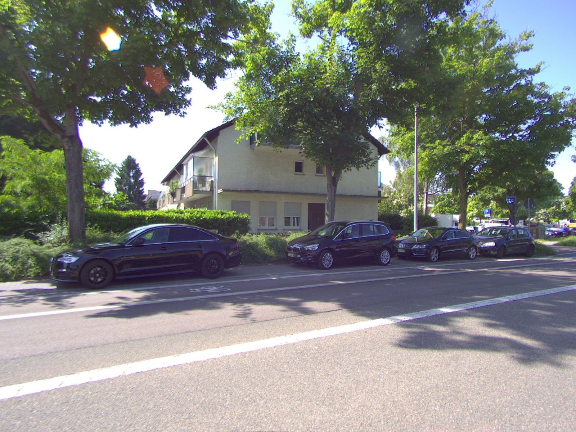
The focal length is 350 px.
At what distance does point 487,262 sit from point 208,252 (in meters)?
10.7

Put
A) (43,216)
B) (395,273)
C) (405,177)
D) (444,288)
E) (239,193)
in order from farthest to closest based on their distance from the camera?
(405,177) → (239,193) → (43,216) → (395,273) → (444,288)

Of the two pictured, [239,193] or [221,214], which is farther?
[239,193]

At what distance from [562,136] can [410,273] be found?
1742 centimetres

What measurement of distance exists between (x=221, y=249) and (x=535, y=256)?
1445cm

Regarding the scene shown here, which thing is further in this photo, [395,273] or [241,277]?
[395,273]

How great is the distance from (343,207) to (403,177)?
807cm

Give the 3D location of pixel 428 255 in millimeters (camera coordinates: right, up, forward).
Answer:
(5844, -1598, 15132)

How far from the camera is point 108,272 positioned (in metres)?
8.30

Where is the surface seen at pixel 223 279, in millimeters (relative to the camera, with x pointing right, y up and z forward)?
(-1677, -1592, 9097)

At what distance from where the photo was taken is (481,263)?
13.6 metres

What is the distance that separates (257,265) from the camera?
12.0 metres

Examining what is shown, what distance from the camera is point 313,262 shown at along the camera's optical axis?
1285cm

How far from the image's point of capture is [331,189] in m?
16.0

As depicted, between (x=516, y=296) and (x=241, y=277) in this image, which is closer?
(x=516, y=296)

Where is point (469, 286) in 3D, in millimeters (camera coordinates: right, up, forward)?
(4038, -1505, 8125)

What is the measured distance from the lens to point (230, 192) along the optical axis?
21916 millimetres

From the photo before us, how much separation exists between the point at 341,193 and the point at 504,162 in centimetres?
937

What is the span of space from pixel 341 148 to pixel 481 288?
8.38 metres

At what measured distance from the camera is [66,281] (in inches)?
331

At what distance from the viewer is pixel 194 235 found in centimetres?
1043

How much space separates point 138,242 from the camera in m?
8.57

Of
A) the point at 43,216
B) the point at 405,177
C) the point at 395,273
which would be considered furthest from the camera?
the point at 405,177
